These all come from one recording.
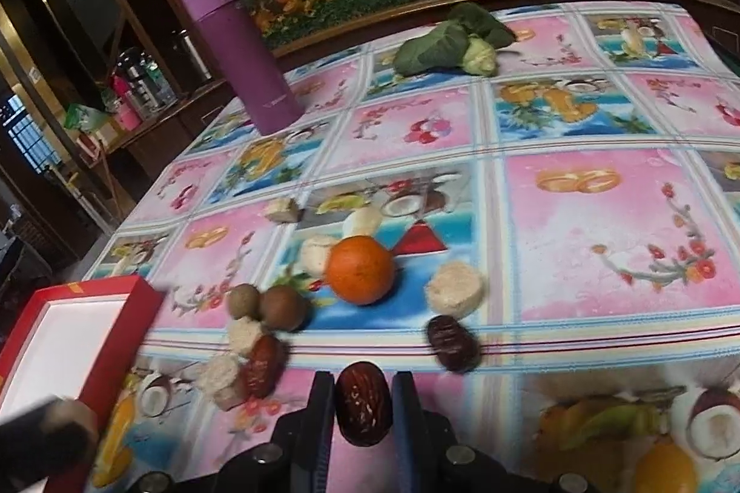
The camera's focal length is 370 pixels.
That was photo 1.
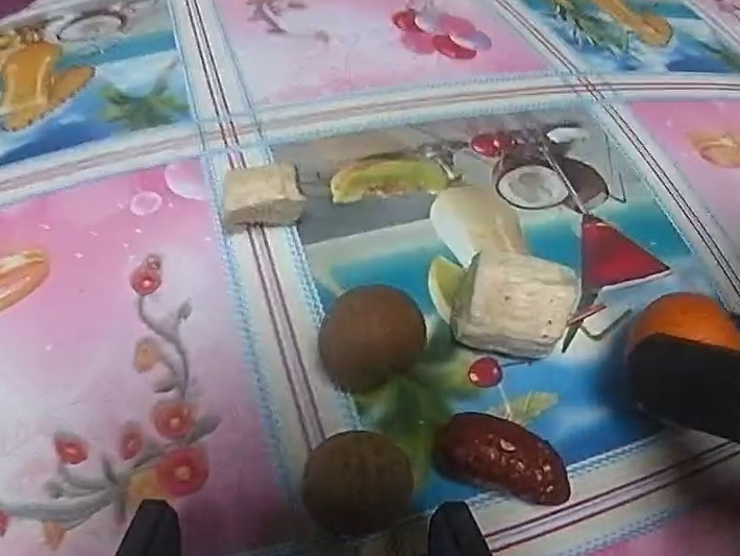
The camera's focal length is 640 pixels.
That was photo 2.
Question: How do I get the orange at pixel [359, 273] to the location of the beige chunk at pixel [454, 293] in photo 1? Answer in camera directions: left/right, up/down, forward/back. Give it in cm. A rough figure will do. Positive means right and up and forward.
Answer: [4, -1, -1]

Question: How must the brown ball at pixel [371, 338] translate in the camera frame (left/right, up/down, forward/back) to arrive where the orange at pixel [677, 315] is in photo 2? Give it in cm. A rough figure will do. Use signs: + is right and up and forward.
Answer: [7, 1, -1]

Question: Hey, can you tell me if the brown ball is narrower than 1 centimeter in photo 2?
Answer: nope

